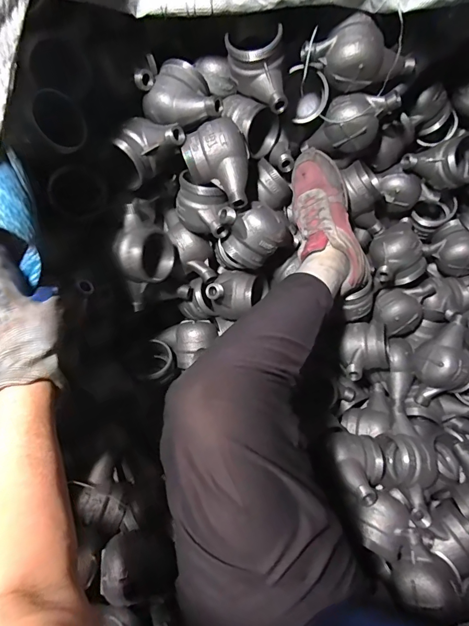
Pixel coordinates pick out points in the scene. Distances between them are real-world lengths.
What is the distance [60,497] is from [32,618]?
8.9 centimetres

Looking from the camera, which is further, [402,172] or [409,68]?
[402,172]

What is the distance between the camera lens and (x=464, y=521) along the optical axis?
0.556 m

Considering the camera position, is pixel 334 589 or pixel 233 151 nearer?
pixel 334 589

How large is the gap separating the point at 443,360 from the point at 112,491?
56.1cm

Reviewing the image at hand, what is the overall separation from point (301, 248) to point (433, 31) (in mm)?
349

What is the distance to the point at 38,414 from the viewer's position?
330 mm

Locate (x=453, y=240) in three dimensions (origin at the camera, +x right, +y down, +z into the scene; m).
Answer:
(0.393, -0.130, 0.702)

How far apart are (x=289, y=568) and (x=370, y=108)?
1.937 feet

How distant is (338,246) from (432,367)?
0.260 metres

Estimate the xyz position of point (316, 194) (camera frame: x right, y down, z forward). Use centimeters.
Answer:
(12.5, -18.2, 59.6)

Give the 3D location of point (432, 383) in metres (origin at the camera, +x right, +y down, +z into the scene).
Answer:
(0.326, 0.117, 0.644)

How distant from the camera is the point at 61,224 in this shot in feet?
1.862

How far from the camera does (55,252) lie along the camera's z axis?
1.906 ft

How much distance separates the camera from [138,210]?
23.39 inches

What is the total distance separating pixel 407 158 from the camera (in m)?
0.657

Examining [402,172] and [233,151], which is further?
[402,172]

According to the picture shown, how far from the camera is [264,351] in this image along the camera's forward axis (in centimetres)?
38.8

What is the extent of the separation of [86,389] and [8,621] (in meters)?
0.424

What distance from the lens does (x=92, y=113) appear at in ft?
1.755

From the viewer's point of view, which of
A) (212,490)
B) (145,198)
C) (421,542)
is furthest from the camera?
(145,198)

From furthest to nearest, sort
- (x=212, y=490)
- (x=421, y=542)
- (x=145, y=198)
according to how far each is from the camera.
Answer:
(x=145, y=198)
(x=421, y=542)
(x=212, y=490)

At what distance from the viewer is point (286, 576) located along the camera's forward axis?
32.4 centimetres
